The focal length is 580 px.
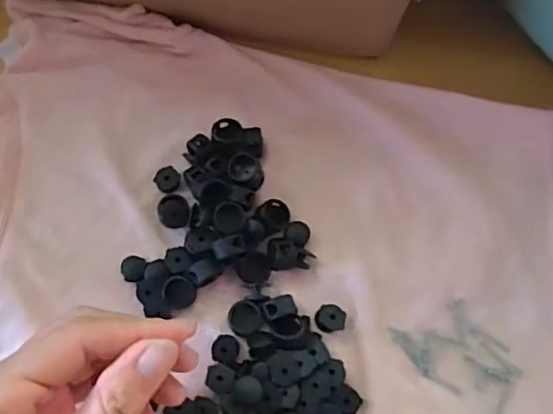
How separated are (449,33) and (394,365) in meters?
0.209

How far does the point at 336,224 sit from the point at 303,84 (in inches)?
3.32

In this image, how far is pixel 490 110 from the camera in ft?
1.155

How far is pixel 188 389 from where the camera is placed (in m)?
0.281

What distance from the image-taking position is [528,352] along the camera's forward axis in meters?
0.324

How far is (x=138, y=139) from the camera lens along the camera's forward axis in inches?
12.69

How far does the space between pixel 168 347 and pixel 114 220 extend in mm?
111

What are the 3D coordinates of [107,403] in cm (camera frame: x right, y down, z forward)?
(-6.1, 7.1, 20.6)

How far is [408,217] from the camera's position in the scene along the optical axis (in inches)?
13.02

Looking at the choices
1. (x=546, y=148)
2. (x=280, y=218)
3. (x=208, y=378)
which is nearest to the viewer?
(x=208, y=378)

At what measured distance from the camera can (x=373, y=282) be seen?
0.316 meters

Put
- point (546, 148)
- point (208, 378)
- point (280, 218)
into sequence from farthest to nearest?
point (546, 148) → point (280, 218) → point (208, 378)

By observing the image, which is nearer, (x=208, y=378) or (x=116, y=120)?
(x=208, y=378)

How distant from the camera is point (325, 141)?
1.104 ft

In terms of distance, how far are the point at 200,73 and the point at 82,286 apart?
0.454 feet

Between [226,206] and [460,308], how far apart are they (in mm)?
130

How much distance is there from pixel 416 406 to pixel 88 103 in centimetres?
23.5

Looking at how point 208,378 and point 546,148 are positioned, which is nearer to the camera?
point 208,378

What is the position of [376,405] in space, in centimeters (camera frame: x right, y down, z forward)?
(4.6, 9.4, 29.6)

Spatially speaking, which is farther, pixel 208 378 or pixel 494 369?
pixel 494 369

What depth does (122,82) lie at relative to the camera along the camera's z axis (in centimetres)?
32.9

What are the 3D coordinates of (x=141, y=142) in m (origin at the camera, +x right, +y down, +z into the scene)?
(-0.077, -0.037, 0.322)

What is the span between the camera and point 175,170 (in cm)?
31.4
